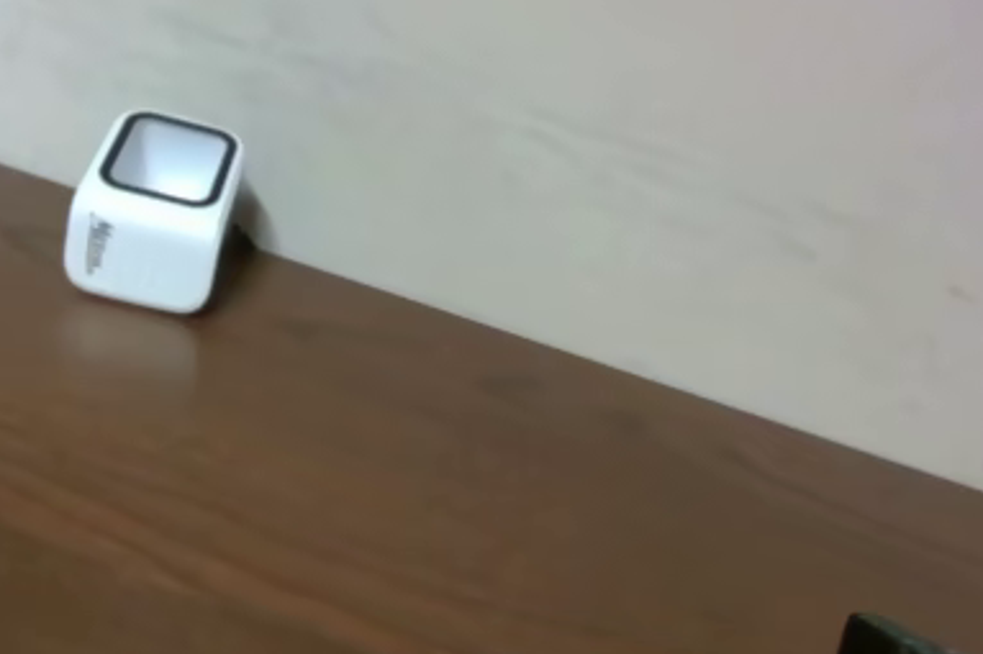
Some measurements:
### Could you tell me the width of the scanner near (155, 214)?
Around 9.1 centimetres.

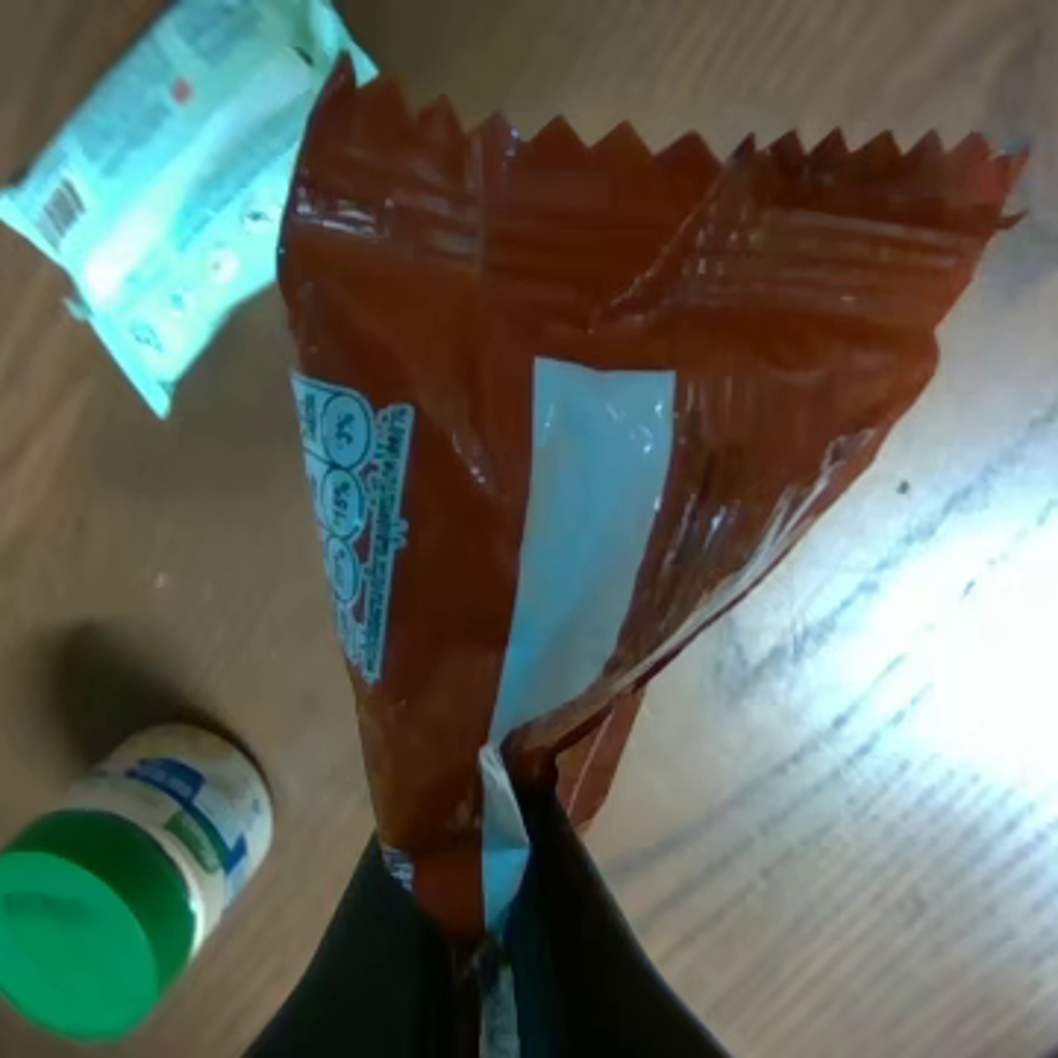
### Could you tell me the width of the green-capped bottle near (116, 886)?
Around 6.1 centimetres.

